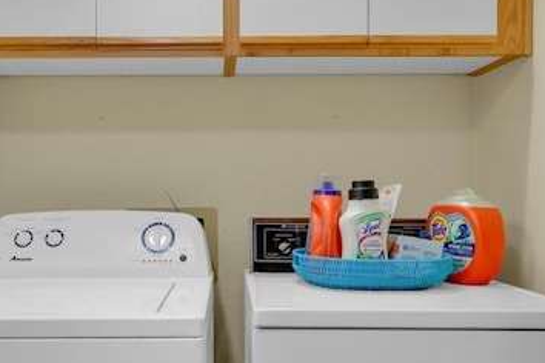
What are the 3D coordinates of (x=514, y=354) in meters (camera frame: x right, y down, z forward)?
(0.46, 0.33, 1.14)

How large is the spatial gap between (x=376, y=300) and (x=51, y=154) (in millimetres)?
1199

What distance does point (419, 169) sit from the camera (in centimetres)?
195

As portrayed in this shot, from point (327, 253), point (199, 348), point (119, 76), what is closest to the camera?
point (199, 348)

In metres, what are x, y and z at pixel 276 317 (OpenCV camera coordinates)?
(0.01, 0.26, 1.10)

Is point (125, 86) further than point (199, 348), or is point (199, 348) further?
point (125, 86)

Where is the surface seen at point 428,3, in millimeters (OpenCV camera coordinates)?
(410, -471, 1600)

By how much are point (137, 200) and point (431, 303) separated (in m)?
1.04

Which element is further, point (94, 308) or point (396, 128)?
point (396, 128)

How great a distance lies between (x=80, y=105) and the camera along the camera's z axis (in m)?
1.87

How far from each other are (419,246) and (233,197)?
2.16 ft

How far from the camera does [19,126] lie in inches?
72.8

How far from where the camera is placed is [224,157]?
1906 millimetres

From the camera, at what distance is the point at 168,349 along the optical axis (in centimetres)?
101

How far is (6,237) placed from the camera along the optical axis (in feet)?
5.25

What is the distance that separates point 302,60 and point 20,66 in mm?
843

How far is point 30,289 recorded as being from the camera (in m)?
1.38

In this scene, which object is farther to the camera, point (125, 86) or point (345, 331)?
point (125, 86)

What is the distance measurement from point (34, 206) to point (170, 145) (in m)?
0.50

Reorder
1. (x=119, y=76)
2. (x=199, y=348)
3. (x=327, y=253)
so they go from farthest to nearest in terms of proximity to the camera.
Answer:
(x=119, y=76)
(x=327, y=253)
(x=199, y=348)

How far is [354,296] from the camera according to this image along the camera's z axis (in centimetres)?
127

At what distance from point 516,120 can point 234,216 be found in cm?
88

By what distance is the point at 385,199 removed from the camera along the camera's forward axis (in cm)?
154
